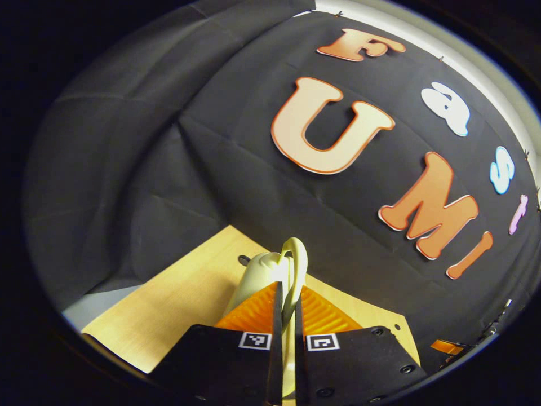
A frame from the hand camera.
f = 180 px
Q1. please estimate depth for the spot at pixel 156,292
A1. 30 centimetres

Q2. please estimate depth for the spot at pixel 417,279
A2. 54 centimetres

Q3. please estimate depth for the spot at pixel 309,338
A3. 6 centimetres

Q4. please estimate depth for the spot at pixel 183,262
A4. 45 centimetres

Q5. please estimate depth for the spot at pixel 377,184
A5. 49 centimetres

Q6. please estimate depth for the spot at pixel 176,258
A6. 75 centimetres

